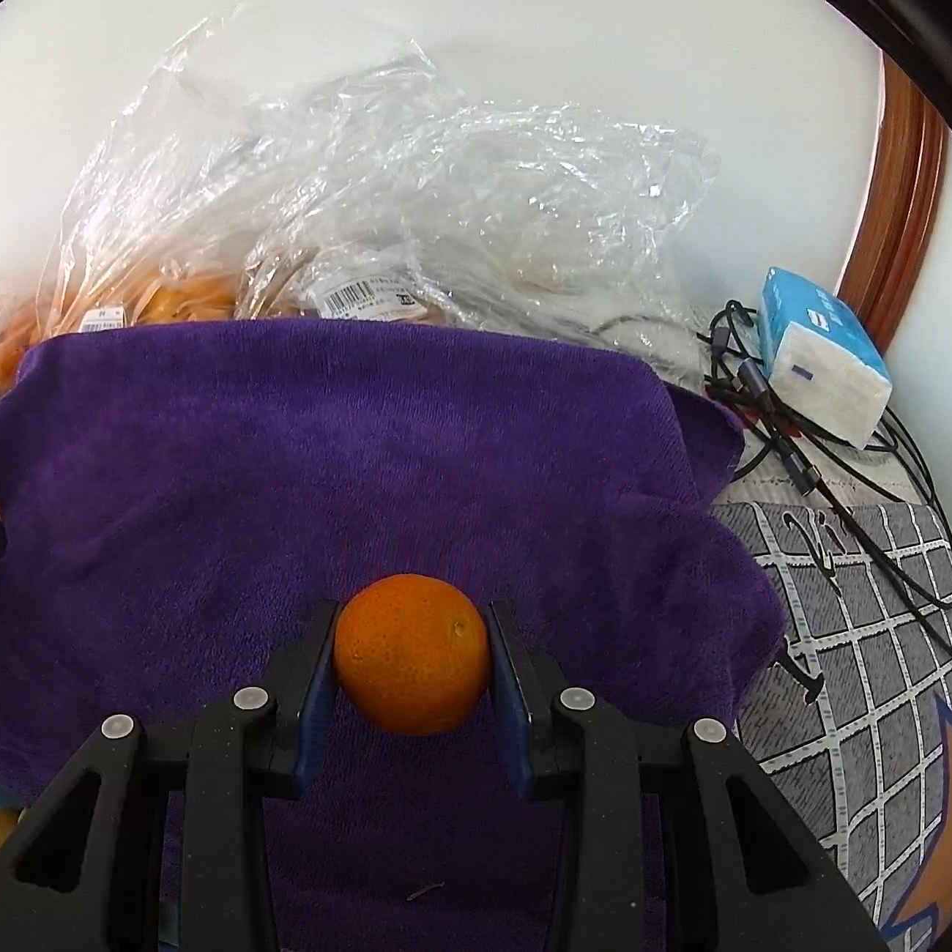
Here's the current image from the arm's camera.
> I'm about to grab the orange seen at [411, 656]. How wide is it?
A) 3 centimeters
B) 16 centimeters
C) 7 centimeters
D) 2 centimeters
A
